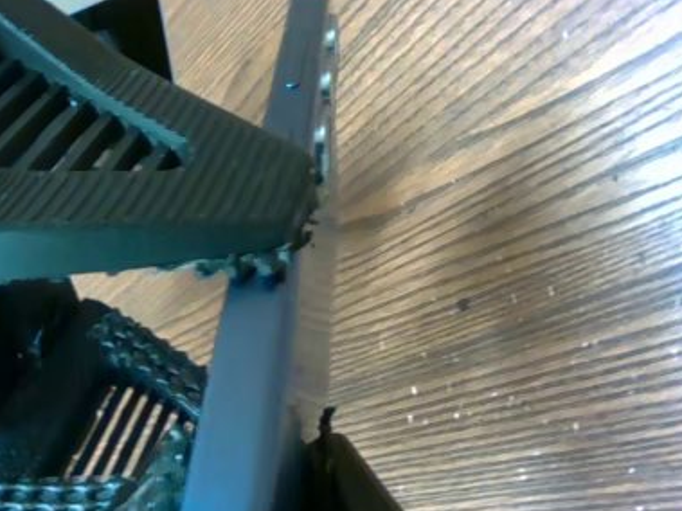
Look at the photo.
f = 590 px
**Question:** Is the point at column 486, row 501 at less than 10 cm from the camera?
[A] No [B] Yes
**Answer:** A

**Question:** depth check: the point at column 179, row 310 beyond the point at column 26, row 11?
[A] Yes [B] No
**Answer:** A

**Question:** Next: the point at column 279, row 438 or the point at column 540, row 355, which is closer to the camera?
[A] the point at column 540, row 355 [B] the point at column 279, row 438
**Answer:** B

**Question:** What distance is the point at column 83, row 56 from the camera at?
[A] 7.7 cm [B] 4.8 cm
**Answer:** A

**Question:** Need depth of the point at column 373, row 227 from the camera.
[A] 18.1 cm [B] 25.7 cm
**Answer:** B

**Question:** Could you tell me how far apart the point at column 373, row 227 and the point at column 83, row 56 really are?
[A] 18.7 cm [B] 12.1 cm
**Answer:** A

